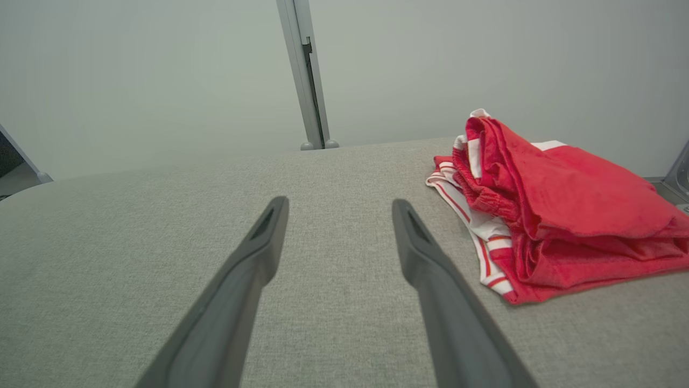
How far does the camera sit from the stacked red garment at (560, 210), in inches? 7.7 inches
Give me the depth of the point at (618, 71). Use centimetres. 58.2 centimetres
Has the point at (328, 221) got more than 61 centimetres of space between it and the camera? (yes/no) no
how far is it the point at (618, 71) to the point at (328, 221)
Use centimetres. 78.8 centimetres
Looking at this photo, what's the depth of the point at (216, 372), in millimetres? 52 millimetres
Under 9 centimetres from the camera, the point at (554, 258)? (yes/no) no
